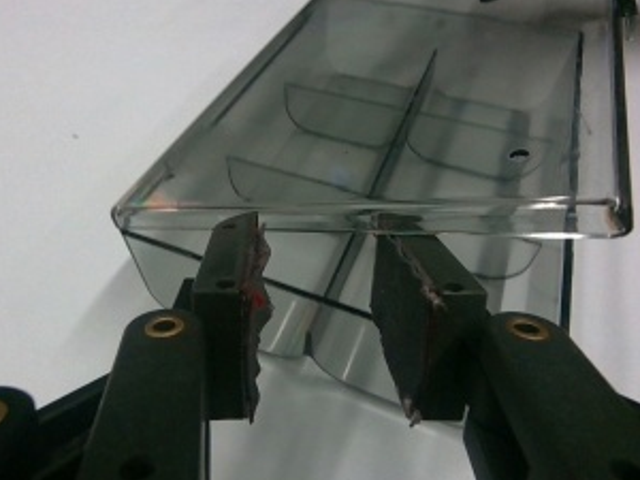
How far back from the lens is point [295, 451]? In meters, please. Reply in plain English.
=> From the viewpoint of this photo, point [295, 451] is 0.137 meters away.
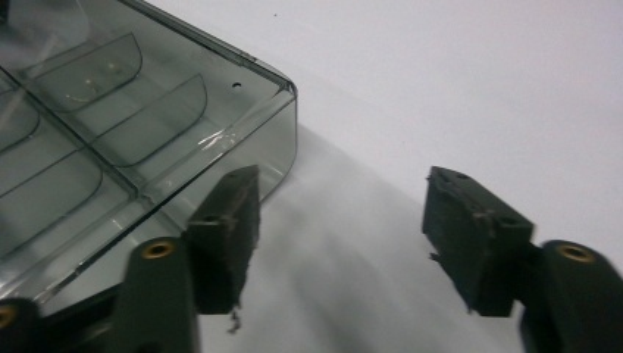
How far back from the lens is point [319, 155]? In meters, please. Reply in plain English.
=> From the viewpoint of this photo, point [319, 155] is 0.159 meters away.
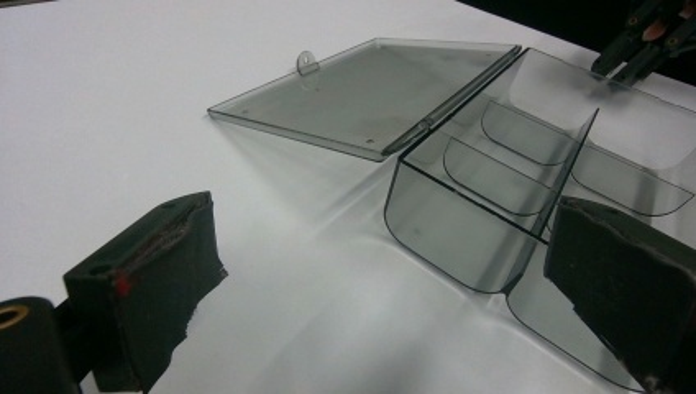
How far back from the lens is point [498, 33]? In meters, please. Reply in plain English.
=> From the viewpoint of this photo, point [498, 33] is 0.394 meters away.
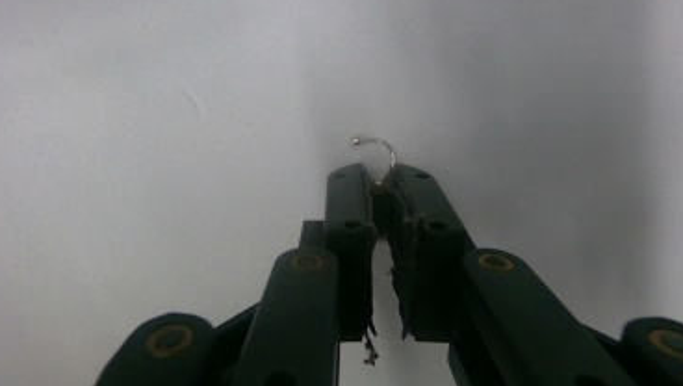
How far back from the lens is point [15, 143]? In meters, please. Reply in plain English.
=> From the viewpoint of this photo, point [15, 143] is 0.101 meters away.
